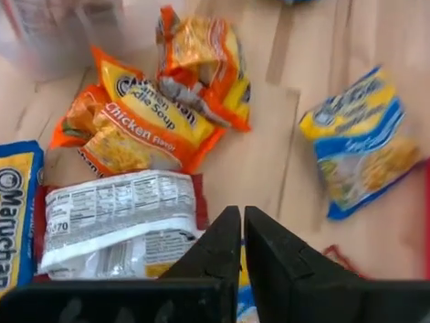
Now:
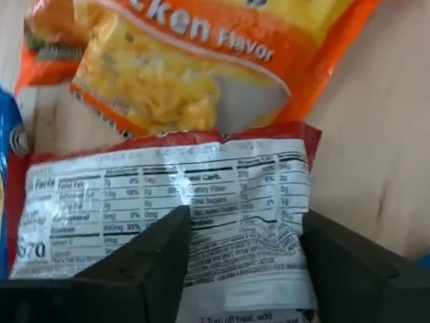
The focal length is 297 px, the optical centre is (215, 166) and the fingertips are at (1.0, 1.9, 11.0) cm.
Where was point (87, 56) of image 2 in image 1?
[95, 137]
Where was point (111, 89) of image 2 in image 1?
[102, 152]
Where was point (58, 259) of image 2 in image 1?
[73, 230]
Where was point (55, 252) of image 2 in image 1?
[72, 226]
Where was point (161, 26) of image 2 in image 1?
[132, 131]
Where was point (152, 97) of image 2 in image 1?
[121, 158]
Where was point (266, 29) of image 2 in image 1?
[173, 138]
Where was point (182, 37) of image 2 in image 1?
[139, 136]
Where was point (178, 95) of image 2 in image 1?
[133, 159]
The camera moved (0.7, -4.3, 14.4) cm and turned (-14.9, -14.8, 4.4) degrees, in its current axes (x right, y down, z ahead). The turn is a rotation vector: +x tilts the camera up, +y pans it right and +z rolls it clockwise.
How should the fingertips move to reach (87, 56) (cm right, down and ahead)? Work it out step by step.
Same point in image 1: (95, 137)
Lens distortion: small
Without the rotation = (95, 137) rotated by (14.9, 14.8, -4.4) degrees = (169, 66)
Disparity in x = 169 − 87 = 82 px
Pixels from centre = 169 − 215 = -46 px
Depth = (focal length × move right − pixels from centre × move ahead) / disparity = (297 × 0.7 − (-46) × 14.4) / 82 = (207.9 − (-662.4)) / 82 = 870.3 / 82 = 10.6 cm
Right of the camera = (x − centre x) × depth / focal length = (87 − 215) × 10.6 / 297 = -4.6 cm
Down from the camera = (y − centre y) × depth / focal length = (56 − 166) × 10.6 / 297 = -3.9 cm
Offset = (right, down, depth) − fingertips = (-4.6, -3.9, 10.6) − (1.0, 1.9, 11.0) = (-5.6, -5.8, -0.4) cm
Would the fingertips close on that exact spot? no
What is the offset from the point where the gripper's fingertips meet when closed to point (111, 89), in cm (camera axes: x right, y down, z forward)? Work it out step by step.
Same point in image 1: (102, 152)
Lens distortion: small
Without the rotation = (102, 152) rotated by (14.9, 14.8, -4.4) degrees = (177, 81)
Disparity in x = 177 − 111 = 66 px
Pixels from centre = 177 − 215 = -38 px
Depth = (focal length × move right − pixels from centre × move ahead) / disparity = (297 × 0.7 − (-38) × 14.4) / 66 = (207.9 − (-547.2)) / 66 = 755.1 / 66 = 11.4 cm
Right of the camera = (x − centre x) × depth / focal length = (111 − 215) × 11.4 / 297 = -4.0 cm
Down from the camera = (y − centre y) × depth / focal length = (89 − 166) × 11.4 / 297 = -3.0 cm
Offset = (right, down, depth) − fingertips = (-4.0, -3.0, 11.4) − (1.0, 1.9, 11.0) = (-5.0, -4.9, 0.4) cm
Would the fingertips close on that exact spot? no
